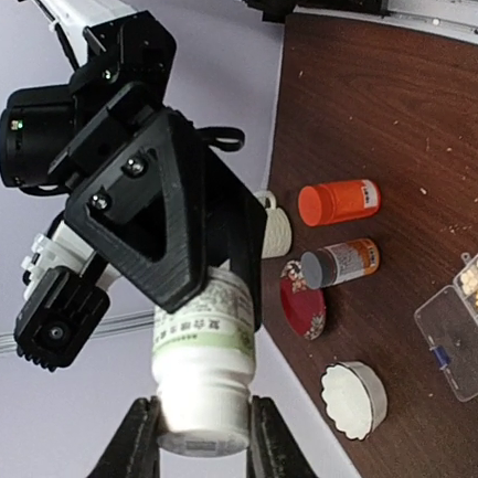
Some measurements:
**Question:** In a left-right mirrored copy of the photo, which side of the bottle at <205, 357> is the red lid at <303, 299> on, right or left?
**Answer:** Left

**Question:** If you number the objects in this photo along a horizontal line so that the bottle at <205, 357> gets a smaller number than the grey cap at <312, 269>, do you start counting from the left or right?
**Answer:** Left

**Question:** Under the rule 'ignore the bottle at <205, 357> unless it is the farther of it and the grey cap at <312, 269> from the lens', is the bottle at <205, 357> ignored?
**Answer:** Yes

